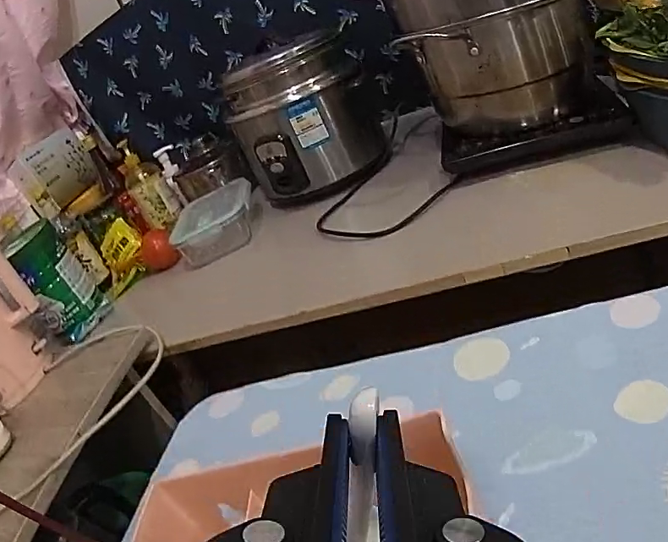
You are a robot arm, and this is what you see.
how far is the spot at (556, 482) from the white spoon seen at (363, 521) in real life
Somewhere around 27.6 centimeters.
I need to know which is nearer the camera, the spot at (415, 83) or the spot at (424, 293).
The spot at (424, 293).
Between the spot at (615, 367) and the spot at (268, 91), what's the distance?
The distance is about 65.2 centimeters.
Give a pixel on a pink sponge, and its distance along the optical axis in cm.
I don't see the pink sponge anywhere in the frame.
